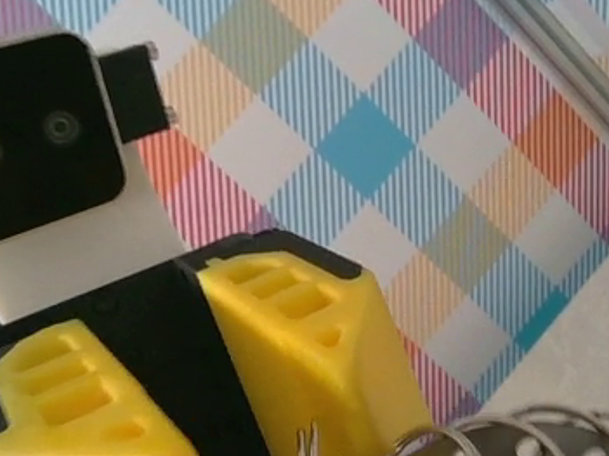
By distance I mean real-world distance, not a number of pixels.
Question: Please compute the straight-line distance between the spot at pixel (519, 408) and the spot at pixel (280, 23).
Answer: 49.6 centimeters.

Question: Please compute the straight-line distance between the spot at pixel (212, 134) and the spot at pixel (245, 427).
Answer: 61.3 centimeters.

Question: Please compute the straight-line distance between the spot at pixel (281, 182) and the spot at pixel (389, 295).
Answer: 18.8 centimeters.

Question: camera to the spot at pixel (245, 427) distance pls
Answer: 16.8 centimeters.

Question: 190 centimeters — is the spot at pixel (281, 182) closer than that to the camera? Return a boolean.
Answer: True

